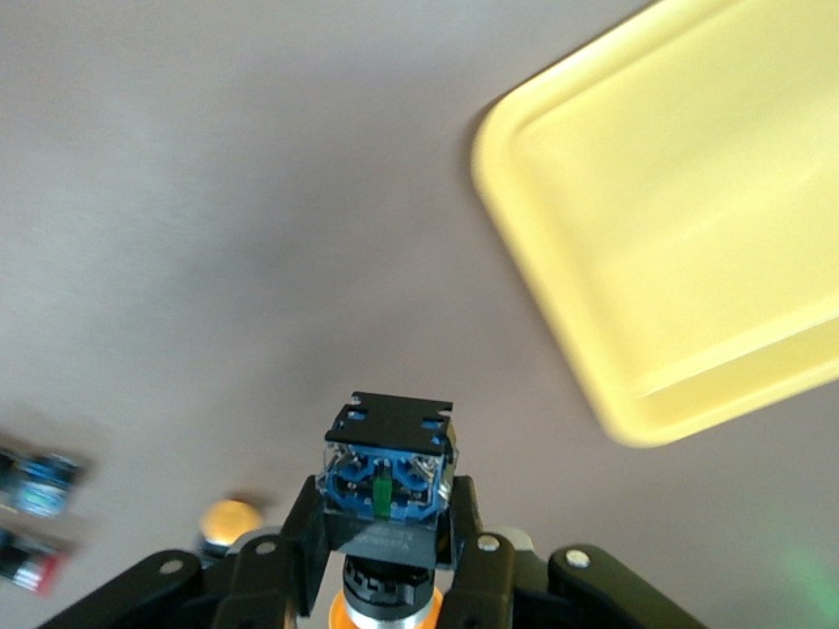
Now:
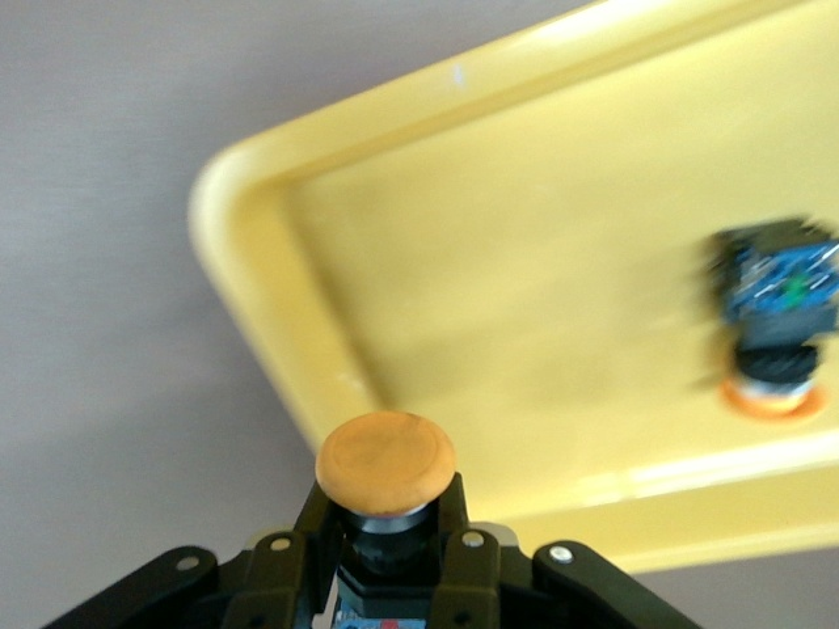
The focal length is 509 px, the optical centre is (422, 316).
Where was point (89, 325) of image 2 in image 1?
[360, 273]
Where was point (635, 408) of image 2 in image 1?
[791, 248]
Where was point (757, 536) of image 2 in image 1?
out of view
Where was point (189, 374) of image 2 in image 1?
[437, 298]
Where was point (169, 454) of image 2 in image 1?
[417, 374]
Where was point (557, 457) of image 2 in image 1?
[731, 306]
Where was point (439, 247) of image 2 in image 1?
[635, 147]
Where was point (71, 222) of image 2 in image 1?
[352, 189]
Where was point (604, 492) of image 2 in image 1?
[771, 328]
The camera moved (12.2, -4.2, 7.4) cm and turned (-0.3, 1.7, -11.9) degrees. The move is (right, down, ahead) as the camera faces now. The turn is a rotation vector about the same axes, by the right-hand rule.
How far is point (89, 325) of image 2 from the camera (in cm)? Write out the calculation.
Same point in image 1: (360, 273)
Lens distortion: small
Corrected for the turn = (360, 273) rotated by (0.3, -1.7, 11.9) degrees = (355, 257)
Shift in x = 355 − 89 = 266 px
Pixels from centre = 355 − 422 = -67 px
Depth = (focal length × move right − pixels from centre × move ahead) / shift = (509 × 12.2 − (-67) × 7.4) / 266 = (6209.8 − (-495.8)) / 266 = 6705.6 / 266 = 25.2 cm
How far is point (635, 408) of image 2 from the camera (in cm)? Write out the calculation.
Same point in image 1: (791, 248)
Lens distortion: small
Corrected for the turn = (791, 248) rotated by (0.3, -1.7, 11.9) degrees = (775, 321)
Shift in x = 775 − 635 = 140 px
Pixels from centre = 775 − 422 = 353 px
Depth = (focal length × move right − pixels from centre × move ahead) / shift = (509 × 12.2 − 353 × 7.4) / 140 = (6209.8 − 2612.2) / 140 = 3597.6 / 140 = 25.7 cm
